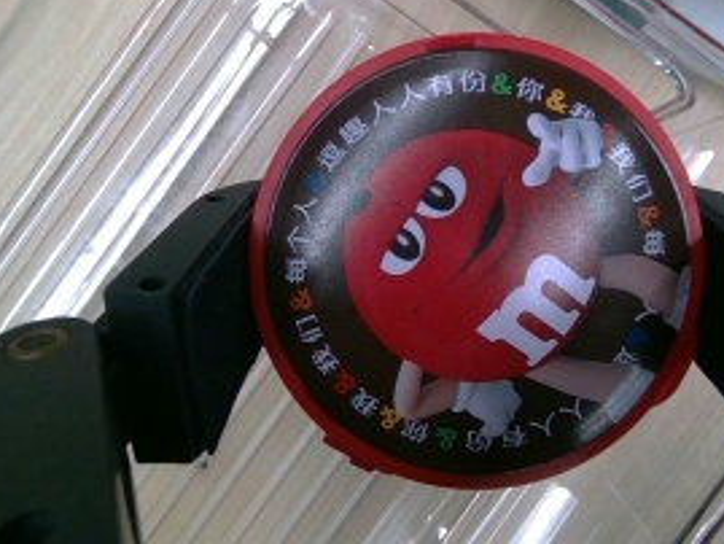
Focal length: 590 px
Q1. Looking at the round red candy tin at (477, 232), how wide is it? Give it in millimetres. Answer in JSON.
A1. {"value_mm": 59}

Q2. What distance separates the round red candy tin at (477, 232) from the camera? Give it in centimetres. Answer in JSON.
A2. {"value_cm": 7.5}

